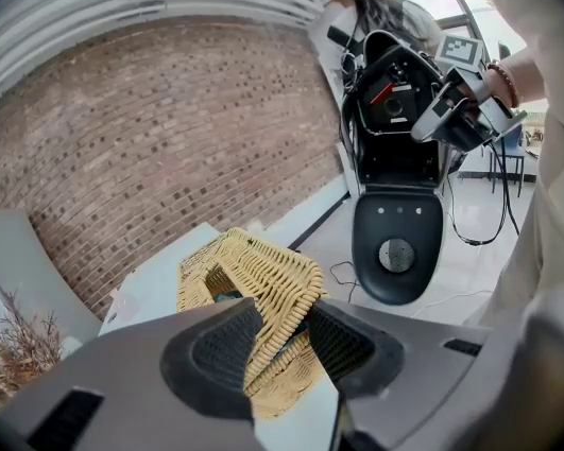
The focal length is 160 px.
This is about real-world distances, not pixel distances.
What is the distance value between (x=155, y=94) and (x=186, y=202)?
0.816 meters

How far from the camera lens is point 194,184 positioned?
3.389ft

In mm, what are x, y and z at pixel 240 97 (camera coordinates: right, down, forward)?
(-353, -1096, 1120)

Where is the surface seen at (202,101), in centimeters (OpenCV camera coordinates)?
(-60.1, -93.5, 94.6)

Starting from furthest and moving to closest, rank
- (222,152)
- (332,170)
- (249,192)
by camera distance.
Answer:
1. (332,170)
2. (249,192)
3. (222,152)

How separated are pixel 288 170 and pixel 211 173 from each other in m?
0.744

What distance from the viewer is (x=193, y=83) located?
0.872 metres

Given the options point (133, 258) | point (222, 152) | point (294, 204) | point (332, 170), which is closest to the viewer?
point (133, 258)

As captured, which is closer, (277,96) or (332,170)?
(277,96)

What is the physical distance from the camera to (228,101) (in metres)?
1.068

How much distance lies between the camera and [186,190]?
100.3 cm

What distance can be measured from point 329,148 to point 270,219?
125.9 cm

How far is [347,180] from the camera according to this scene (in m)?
1.980

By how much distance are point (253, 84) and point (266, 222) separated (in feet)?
4.259

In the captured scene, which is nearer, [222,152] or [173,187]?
[173,187]

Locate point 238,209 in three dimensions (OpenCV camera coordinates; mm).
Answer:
(-351, -128, 1265)

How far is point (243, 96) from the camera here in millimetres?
1133

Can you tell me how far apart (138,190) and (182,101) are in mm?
703

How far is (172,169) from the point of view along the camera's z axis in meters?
0.923

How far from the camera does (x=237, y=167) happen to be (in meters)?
1.211

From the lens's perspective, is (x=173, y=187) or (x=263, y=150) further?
(x=263, y=150)

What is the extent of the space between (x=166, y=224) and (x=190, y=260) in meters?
0.875

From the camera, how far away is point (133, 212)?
0.804m
